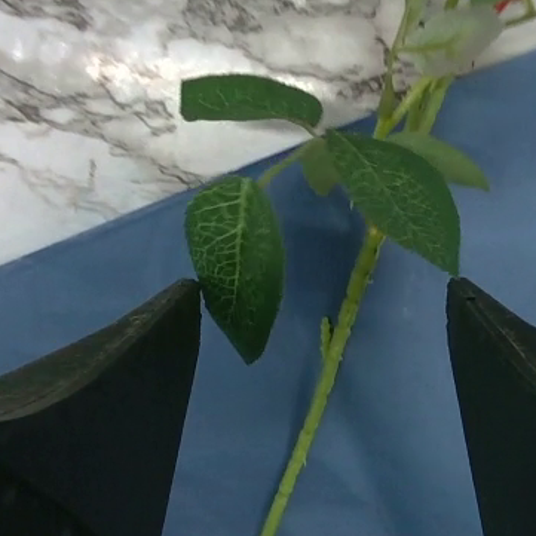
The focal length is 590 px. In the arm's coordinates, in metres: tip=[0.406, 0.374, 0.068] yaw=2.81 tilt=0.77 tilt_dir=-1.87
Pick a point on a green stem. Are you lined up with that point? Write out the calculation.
Green stem: pixel (368, 253)
Going straight down, the gripper lands at: (331, 261)
Offset right in the image ≈ 0.011 m
Offset up in the image ≈ 0.004 m
Image right, in the arm's axes = (cos(yaw), sin(yaw)) = (cos(2.81), sin(2.81)) = (-0.946, 0.326)
Image up, in the arm's axes = (-sin(yaw), cos(yaw)) = (-0.326, -0.946)
Move = offset right * image right + offset up * image up = 0.011 * (-0.946, 0.326) + 0.004 * (-0.326, -0.946) = (-0.012, 0.000) m
Target = tip + move = (0.406, 0.374) + (-0.012, 0.000) = (0.394, 0.374) m
Length of the move = sqrt((-0.012)^2 + 0.000^2) = 0.012 m
Lined up (within 0.02 m)? 0.012 < 0.02, so yes
